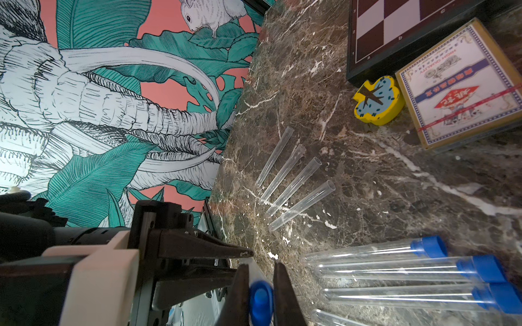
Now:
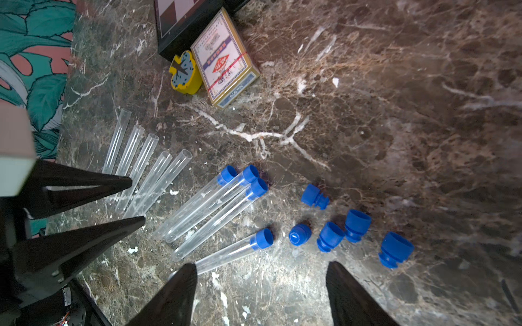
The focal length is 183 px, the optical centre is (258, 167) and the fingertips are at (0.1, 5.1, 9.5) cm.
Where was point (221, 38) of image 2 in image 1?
[464, 63]
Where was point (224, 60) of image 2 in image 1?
[465, 93]
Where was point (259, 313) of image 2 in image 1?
out of view
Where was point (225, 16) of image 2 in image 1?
[479, 30]
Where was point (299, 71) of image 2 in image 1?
out of view
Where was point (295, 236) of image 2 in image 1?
out of view
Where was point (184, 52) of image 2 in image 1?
[382, 78]
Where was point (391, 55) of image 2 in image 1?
out of view
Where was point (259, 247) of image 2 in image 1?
out of view
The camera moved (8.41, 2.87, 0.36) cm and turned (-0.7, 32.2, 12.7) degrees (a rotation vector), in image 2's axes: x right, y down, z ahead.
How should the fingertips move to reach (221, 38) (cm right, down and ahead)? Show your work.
Match in image 1: (464, 63)
Lens distortion: small
With the camera's turn undone = (464, 63) rotated by (0.7, -32.2, -12.7) degrees = (295, 70)
Shift in x = 295 - 221 = 74 px
Pixels from centre = 295 - 258 = 37 px
Depth = (focal length · move right - pixels from centre · move ahead) / shift = (183 · 8.41 - 37 · 0.36) / 74 = (1539.03 - 13.32) / 74 = 1525.71 / 74 = 20.6 cm
Right of the camera ≈ -4.2 cm
Down from the camera ≈ -13.5 cm
Offset = (right, down, depth) - fingertips = (-4.2, -13.5, 20.6) - (0.1, 5.1, 9.5) = (-4.3, -18.6, 11.1) cm
Between the fingers? no
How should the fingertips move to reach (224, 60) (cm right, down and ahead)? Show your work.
Match in image 1: (465, 93)
Lens distortion: small
With the camera's turn undone = (465, 93) rotated by (0.7, -32.2, -12.7) degrees = (299, 91)
Shift in x = 299 - 224 = 75 px
Pixels from centre = 299 - 258 = 41 px
Depth = (focal length · move right - pixels from centre · move ahead) / shift = (183 · 8.41 - 41 · 0.36) / 75 = (1539.03 - 14.76) / 75 = 1524.27 / 75 = 20.3 cm
Right of the camera ≈ -3.8 cm
Down from the camera ≈ -11.1 cm
Offset = (right, down, depth) - fingertips = (-3.8, -11.1, 20.3) - (0.1, 5.1, 9.5) = (-3.9, -16.2, 10.8) cm
Between the fingers? no
